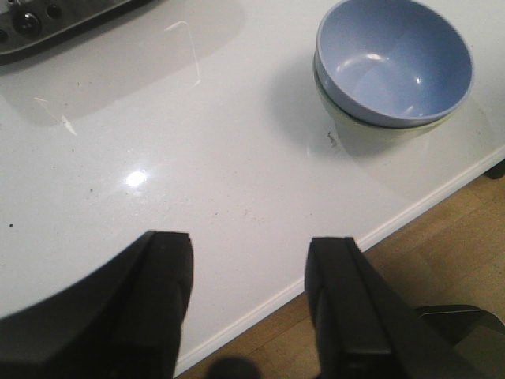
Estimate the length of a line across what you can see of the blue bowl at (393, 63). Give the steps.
Physical size ≈ 13.1 cm
Edge pixels: (315, 63), (472, 63)
Apparent size = 472 - 315 = 157 px
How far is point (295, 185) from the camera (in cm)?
35.6
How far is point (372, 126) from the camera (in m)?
0.311
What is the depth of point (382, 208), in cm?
34.1
